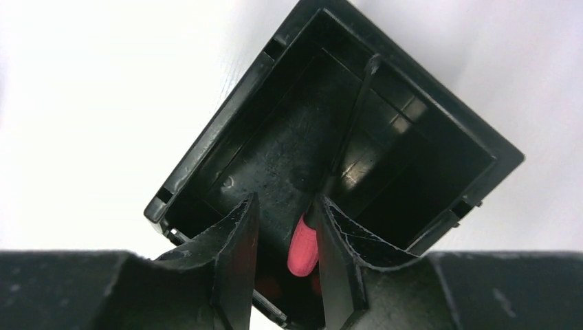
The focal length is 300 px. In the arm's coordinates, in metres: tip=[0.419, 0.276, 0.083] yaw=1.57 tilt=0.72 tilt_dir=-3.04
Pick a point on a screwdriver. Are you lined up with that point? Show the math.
Screwdriver: at (303, 246)
Spot straight below the gripper: (296, 172)
Gap right in the image: about 0.006 m
Gap up in the image: about -0.044 m
Image right, in the arm's axes = (cos(yaw), sin(yaw)) = (cos(1.57), sin(1.57)) = (0.001, 1.000)
Image up, in the arm's axes = (-sin(yaw), cos(yaw)) = (-1.000, 0.001)
Move = gap right * image right + gap up * image up = 0.006 * (0.001, 1.000) + (-0.044) * (-1.000, 0.001) = (0.044, 0.006) m
Target = tip + move = (0.419, 0.276) + (0.044, 0.006) = (0.463, 0.282) m
Distance to move = sqrt(0.044^2 + 0.006^2) = 0.044 m
Lined up (within 0.02 m)? 0.044 >= 0.02, so no
